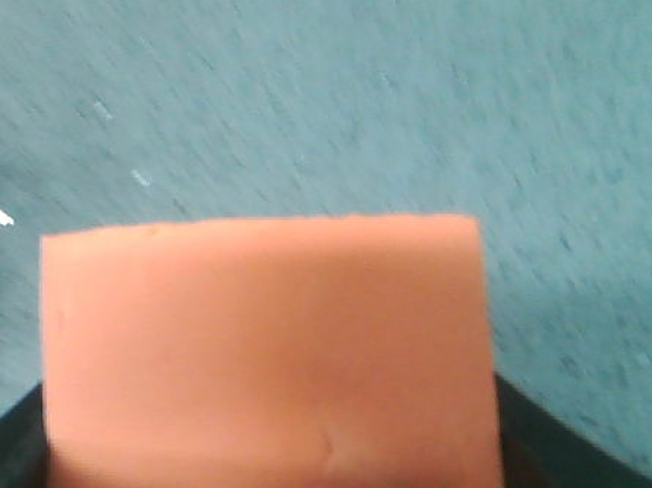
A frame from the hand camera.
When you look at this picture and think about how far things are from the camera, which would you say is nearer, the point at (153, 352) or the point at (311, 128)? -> Looks like the point at (153, 352).
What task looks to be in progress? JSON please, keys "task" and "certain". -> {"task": "grasping or holding an orange block", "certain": false}
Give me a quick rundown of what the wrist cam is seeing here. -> A blocky object fills much of the lower part of the frame, with dark shapes at its lower left and right that are probably the gripper's fingers. Behind it is a blurry, speckled blue-green surface with a few small bright marks on the left.
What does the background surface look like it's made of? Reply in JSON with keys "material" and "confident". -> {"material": "possibly carpet or another speckled floor covering", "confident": false}
